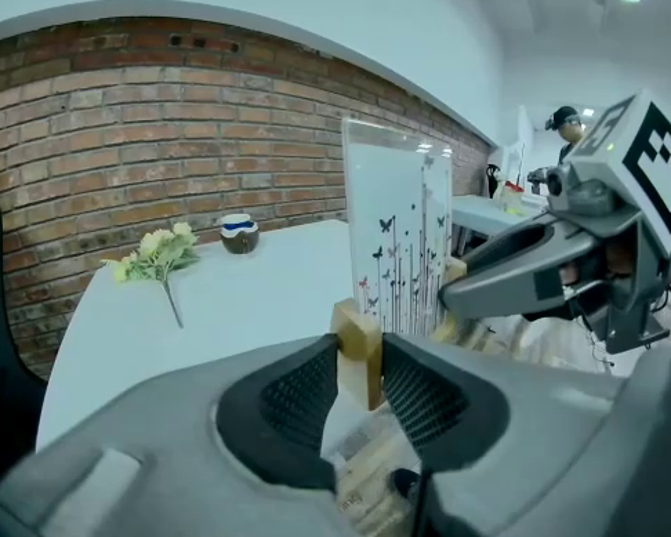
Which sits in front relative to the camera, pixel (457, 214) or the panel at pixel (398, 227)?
the panel at pixel (398, 227)
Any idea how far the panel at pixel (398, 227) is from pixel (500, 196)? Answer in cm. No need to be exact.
~182cm
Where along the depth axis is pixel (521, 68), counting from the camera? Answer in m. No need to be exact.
~1.28m
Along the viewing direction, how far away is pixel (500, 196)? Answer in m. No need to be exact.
~1.29m
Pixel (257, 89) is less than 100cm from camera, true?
yes
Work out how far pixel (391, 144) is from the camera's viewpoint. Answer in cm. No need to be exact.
~10cm
